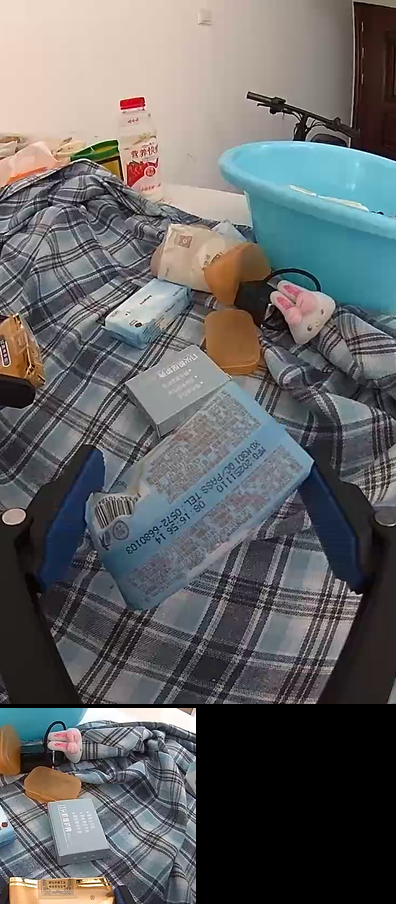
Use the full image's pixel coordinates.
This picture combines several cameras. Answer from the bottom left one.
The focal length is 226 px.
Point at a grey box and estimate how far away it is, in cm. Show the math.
Location: (77, 831)
Opposite edges: (52, 835), (101, 825)
Size in pixels = sqrt((101 - 52)^2 + (835 - 825)^2) = 50 px
True size: about 4.8 cm
Distance = focal length * true size / size in pixels = 226 * 4.8 / 50 = 21.7 cm
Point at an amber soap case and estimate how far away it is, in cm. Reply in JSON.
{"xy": [53, 784], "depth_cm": 24.6}
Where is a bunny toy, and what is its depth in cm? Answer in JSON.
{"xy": [66, 743], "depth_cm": 25.7}
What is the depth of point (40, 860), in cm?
20.9
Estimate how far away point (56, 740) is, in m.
0.254
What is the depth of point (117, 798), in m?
0.267
